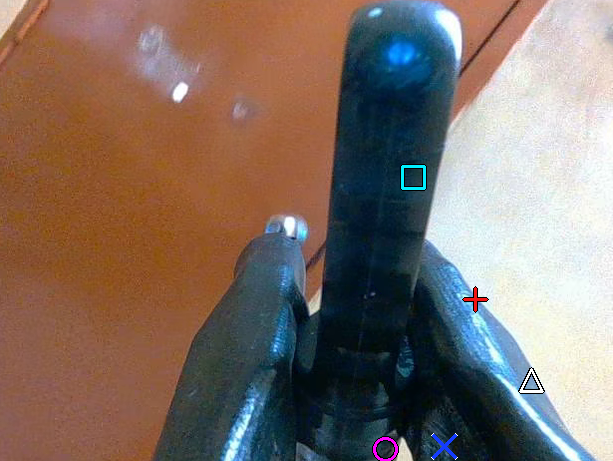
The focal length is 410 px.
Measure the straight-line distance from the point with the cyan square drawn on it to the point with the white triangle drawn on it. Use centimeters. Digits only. 3.3
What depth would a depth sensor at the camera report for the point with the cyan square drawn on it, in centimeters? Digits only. 5.6
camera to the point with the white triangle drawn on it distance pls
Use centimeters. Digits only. 5.6
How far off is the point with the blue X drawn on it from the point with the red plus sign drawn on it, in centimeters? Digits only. 2.3
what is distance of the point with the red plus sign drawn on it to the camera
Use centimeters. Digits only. 6.7
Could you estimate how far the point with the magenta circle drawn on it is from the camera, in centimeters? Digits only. 7.0
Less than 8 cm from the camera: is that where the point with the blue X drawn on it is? yes
